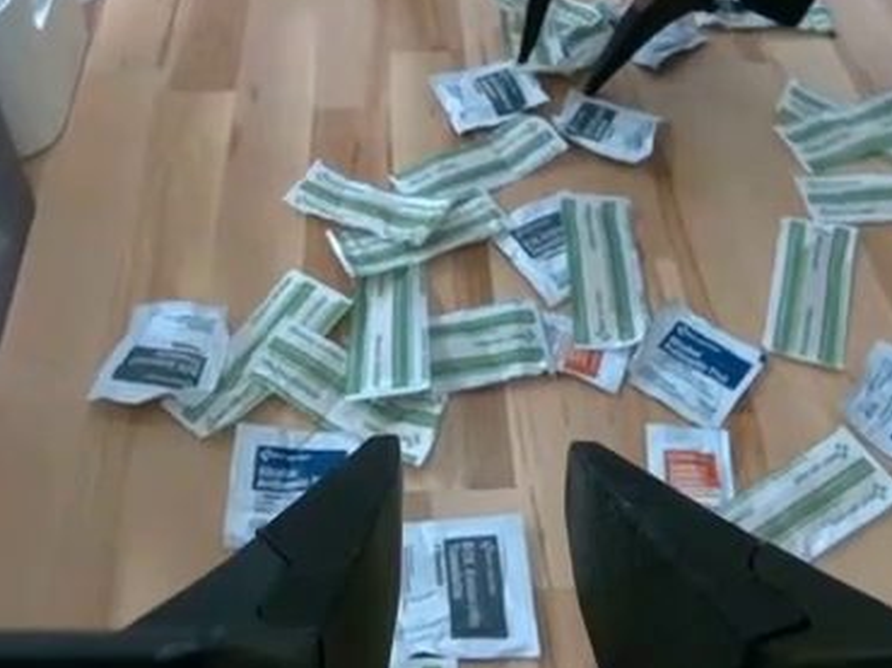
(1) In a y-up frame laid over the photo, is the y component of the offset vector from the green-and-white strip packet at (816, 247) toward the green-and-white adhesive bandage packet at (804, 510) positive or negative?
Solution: negative
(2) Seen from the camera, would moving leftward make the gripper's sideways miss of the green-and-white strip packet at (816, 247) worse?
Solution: yes
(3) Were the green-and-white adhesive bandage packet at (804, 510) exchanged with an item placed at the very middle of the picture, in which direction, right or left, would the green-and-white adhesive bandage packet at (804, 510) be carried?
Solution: left
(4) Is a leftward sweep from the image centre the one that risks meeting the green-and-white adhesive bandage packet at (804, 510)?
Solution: no
